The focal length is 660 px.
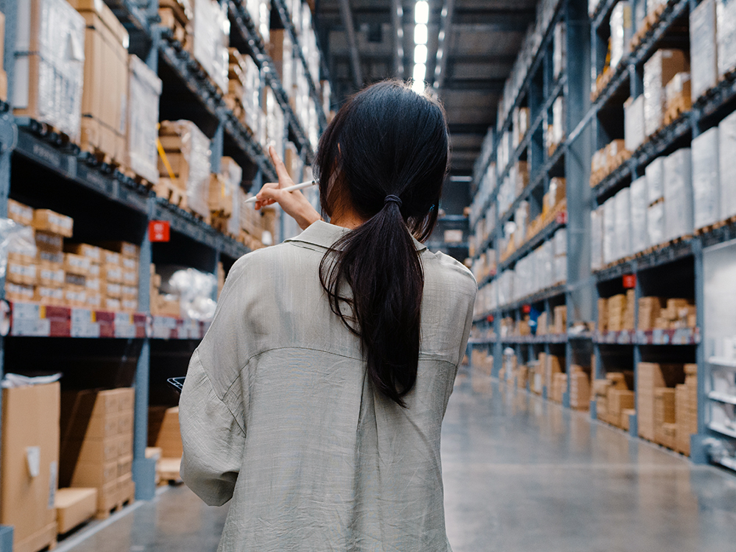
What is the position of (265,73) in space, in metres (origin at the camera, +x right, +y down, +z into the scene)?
(-1.13, -2.23, 7.22)

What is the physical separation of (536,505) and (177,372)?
349 cm

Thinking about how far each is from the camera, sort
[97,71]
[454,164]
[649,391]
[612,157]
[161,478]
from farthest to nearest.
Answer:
[454,164] > [612,157] > [649,391] > [161,478] > [97,71]

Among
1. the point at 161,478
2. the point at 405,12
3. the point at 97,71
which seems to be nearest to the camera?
the point at 97,71

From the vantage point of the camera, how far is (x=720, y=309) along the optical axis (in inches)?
196

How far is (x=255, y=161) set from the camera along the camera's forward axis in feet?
22.0

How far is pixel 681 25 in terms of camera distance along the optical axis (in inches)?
240

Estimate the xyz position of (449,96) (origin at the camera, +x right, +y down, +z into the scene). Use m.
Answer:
(2.26, -4.98, 18.25)

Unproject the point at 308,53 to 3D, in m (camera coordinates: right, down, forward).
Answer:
(-0.94, -3.47, 10.23)

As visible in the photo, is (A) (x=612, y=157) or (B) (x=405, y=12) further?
(B) (x=405, y=12)

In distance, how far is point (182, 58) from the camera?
172 inches

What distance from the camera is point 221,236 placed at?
5.48 meters

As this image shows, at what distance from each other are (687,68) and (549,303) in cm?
574

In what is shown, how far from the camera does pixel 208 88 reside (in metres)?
4.93

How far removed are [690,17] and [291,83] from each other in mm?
4929

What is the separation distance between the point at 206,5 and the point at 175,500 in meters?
3.40

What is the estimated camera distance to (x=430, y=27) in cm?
1386

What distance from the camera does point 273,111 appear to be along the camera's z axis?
24.5 feet

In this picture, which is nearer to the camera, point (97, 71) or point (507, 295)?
point (97, 71)

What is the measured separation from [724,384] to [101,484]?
430 centimetres

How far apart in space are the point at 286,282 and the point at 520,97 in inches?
546

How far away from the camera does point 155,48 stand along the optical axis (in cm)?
395

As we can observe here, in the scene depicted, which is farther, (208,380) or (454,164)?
(454,164)
